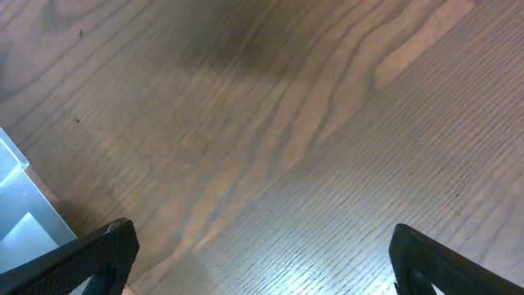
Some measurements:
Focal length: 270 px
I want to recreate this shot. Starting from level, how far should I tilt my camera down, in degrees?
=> 83
